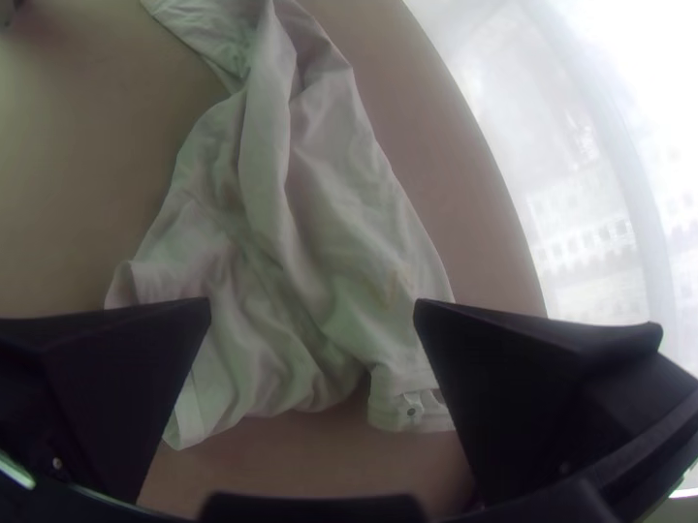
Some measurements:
The wrinkled cloth at (266,223) is how far from the camera? A rough figure will do. Don't use digits.
Two hundred forty-eight millimetres
Need depth of the surface at (53,169) from the camera. A rough figure will do. Don't use digits.
One hundred ninety-two millimetres
From the camera, how far is the surface at (270,315)? A rough figure will do. Don't use digits.
Two hundred sixty-four millimetres
